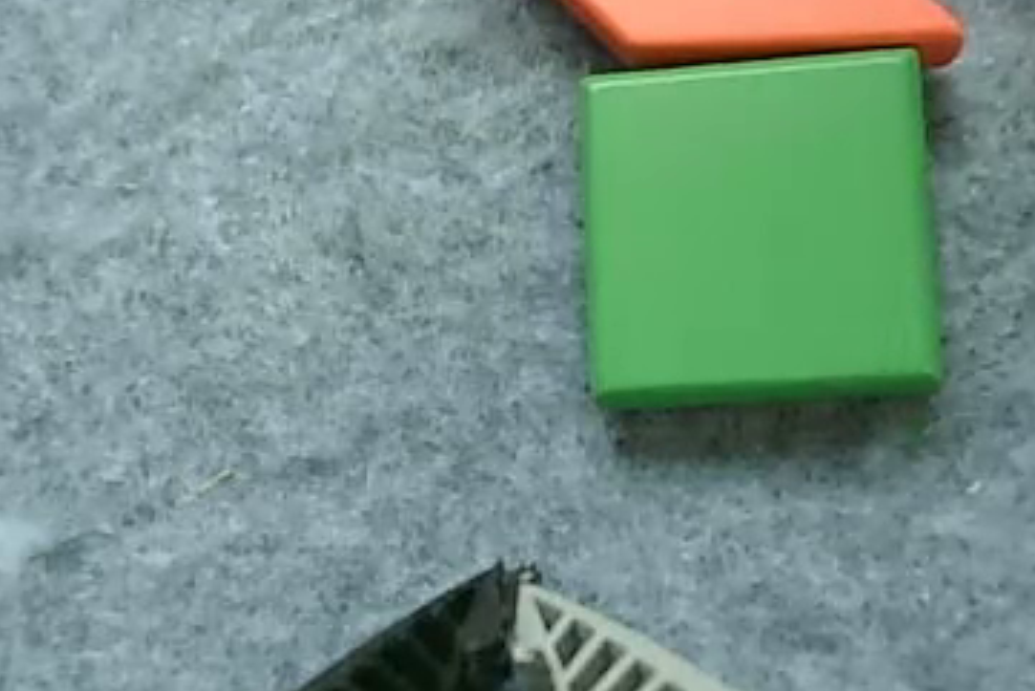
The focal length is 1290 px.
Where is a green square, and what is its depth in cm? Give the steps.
Location: (761, 225)
Edges: (589, 239), (930, 219)
Span in pixels = sqrt((930 - 589)^2 + (239 - 219)^2) = 342 px
True span ≈ 3.4 cm
Distance from the camera = focal length * true span / span in pixels = 1290 * 3.4 / 342 = 12.8 cm
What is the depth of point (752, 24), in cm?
13.4
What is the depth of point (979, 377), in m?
0.14
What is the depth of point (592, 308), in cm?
13.2
